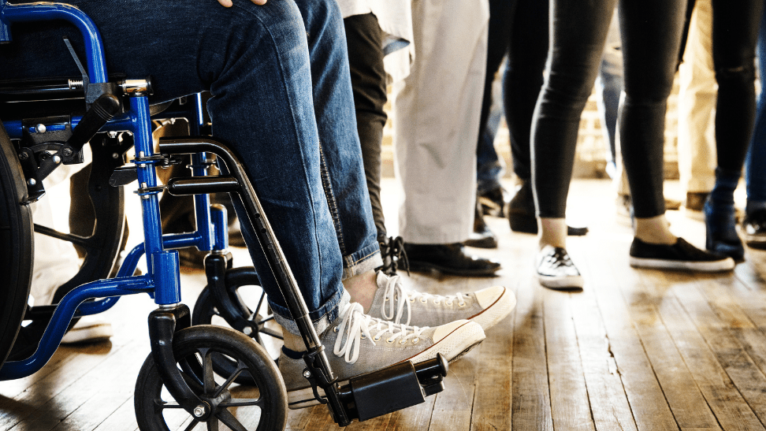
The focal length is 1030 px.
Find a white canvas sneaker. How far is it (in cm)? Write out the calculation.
Position in the image: (374, 347)
Opposite edges: (277, 366), (480, 327)
Size in the image = sqrt((480 - 277)^2 + (366 - 327)^2) = 207 px
True size: about 26.5 cm
Distance = focal length * true size / size in the image = 1030 * 26.5 / 207 = 131.9 cm
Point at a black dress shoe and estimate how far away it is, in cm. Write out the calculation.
Position in the image: (448, 260)
Opposite edges: (405, 252), (499, 269)
Size in the image = sqrt((499 - 405)^2 + (269 - 252)^2) = 96 px
True size: about 20.2 cm
Distance = focal length * true size / size in the image = 1030 * 20.2 / 96 = 216.7 cm
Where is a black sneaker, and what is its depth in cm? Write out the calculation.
Position in the image: (677, 257)
Opposite edges: (628, 252), (734, 264)
Size in the image = sqrt((734 - 628)^2 + (264 - 252)^2) = 107 px
True size: about 23.2 cm
Distance = focal length * true size / size in the image = 1030 * 23.2 / 107 = 223.3 cm
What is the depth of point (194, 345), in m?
1.170
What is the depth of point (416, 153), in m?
2.173
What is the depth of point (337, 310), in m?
1.281
